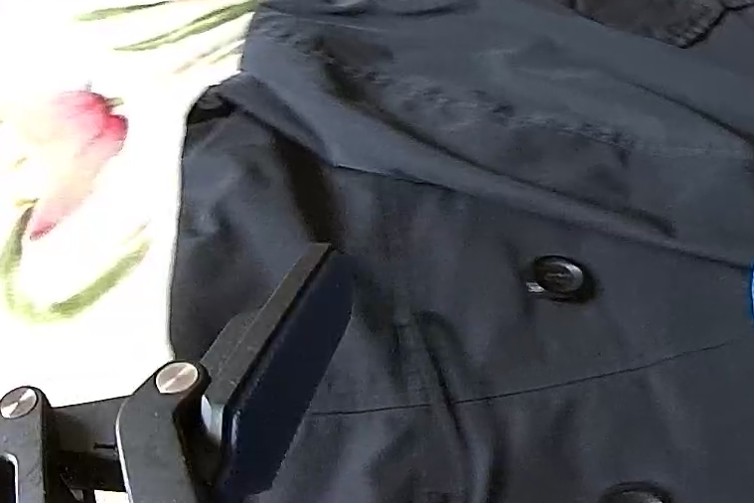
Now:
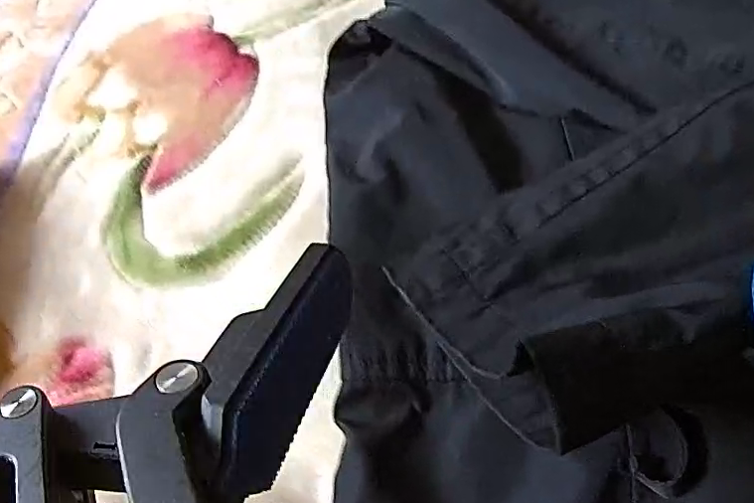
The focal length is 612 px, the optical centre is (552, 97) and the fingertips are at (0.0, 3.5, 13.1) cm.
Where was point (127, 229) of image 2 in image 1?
[11, 274]
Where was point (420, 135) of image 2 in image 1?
[252, 193]
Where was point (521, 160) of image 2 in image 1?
[339, 214]
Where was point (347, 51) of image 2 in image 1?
[199, 115]
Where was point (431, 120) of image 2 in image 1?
[264, 180]
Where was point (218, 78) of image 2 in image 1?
[93, 136]
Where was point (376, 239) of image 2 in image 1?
[207, 287]
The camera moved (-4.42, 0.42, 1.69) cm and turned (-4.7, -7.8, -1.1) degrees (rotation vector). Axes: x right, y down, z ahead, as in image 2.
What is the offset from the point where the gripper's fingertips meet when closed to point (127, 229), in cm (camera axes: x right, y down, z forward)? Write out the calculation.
Same point in image 1: (11, 274)
Lens distortion: too large to triangulate
Depth by eye ≈ 23.1 cm
Right of the camera ≈ -19.9 cm
Down from the camera ≈ 6.2 cm
From the fingertips = (right, down, depth) − fingertips = (-19.9, 6.2, 23.1) − (0.0, 3.5, 13.1) = (-19.9, 2.7, 10.0) cm
Between the fingers? no
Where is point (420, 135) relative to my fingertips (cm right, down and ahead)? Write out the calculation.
Same point in image 1: (252, 193)
Lens distortion: too large to triangulate
Depth by eye ≈ 24.3 cm
Right of the camera = (x − centre x) × depth / focal length = (420 − 552) × 24.3 / 612 = -5.2 cm
Down from the camera = (y − centre y) × depth / focal length = (135 − 97) × 24.3 / 612 = 1.5 cm
From the fingertips = (right, down, depth) − fingertips = (-5.2, 1.5, 24.3) − (0.0, 3.5, 13.1) = (-5.2, -2.0, 11.2) cm
Between the fingers? no
